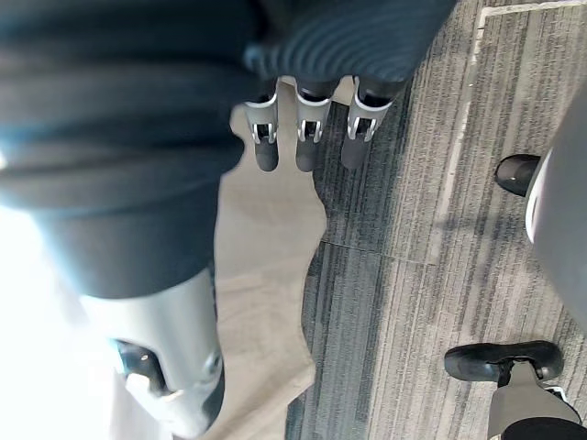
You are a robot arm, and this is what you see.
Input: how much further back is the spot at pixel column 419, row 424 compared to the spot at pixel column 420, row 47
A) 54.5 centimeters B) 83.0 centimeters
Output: A
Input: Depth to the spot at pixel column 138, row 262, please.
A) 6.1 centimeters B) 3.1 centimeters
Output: A
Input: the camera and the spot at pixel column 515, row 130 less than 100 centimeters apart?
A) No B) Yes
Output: B
